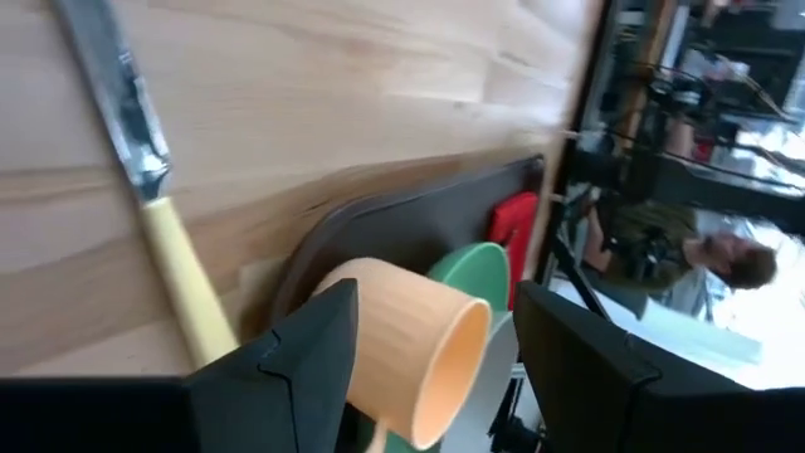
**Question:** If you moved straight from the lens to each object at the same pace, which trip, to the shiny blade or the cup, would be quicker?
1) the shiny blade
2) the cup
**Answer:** 1

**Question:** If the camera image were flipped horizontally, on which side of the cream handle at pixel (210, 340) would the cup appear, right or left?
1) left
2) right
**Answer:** 1

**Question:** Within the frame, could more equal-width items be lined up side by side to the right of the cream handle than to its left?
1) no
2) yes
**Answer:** 2

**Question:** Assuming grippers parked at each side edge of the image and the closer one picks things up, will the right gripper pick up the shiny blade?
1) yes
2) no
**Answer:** 2

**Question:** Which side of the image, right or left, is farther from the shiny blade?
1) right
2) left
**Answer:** 1

